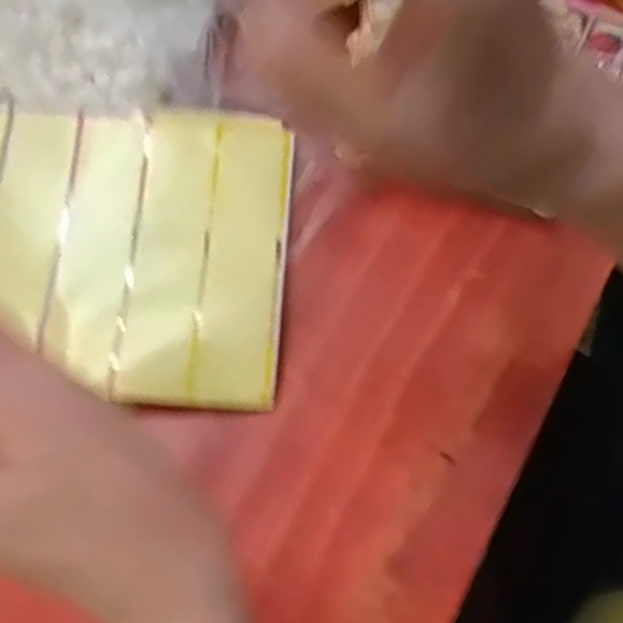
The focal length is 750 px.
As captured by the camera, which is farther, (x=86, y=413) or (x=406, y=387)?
(x=406, y=387)

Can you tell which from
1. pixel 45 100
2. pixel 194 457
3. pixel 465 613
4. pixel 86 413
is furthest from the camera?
pixel 465 613

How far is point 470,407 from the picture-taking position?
0.410m

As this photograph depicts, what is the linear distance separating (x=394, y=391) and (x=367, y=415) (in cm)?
2.1

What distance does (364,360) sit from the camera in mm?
420

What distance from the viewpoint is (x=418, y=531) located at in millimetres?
386

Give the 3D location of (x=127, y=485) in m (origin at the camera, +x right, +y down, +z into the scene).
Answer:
(-0.051, 0.049, 0.209)

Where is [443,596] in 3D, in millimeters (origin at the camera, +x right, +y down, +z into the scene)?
(67, 146, 374)

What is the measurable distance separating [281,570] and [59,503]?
20.1cm

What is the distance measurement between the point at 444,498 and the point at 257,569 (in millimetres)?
104

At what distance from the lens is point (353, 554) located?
0.383 metres

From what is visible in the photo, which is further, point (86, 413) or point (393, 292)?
point (393, 292)

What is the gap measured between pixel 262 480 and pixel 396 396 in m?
0.086

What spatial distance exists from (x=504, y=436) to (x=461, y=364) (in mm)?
47

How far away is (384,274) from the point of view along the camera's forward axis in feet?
1.414

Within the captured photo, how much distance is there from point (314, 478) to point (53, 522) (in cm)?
21.2

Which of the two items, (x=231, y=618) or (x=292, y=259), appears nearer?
(x=231, y=618)

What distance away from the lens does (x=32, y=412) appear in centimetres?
20.3

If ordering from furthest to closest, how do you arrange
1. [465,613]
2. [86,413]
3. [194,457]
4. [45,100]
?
[465,613] > [45,100] > [194,457] > [86,413]

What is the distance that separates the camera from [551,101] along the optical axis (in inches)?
8.62

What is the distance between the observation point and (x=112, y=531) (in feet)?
0.676

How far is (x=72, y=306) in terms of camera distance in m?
0.410

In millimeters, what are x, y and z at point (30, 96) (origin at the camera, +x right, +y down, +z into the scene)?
(-171, -131, 473)
